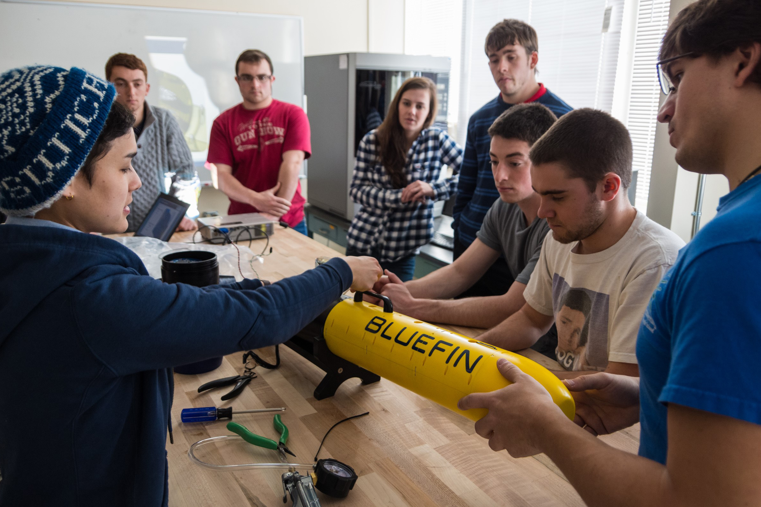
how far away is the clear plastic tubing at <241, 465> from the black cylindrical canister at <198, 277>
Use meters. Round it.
0.44 meters
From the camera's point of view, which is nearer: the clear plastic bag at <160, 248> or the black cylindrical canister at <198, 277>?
the black cylindrical canister
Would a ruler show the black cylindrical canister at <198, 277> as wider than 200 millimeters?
no
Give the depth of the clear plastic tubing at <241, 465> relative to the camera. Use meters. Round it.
1.17 meters
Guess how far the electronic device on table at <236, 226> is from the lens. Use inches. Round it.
96 inches
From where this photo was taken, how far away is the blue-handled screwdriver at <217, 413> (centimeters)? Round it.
130 centimeters
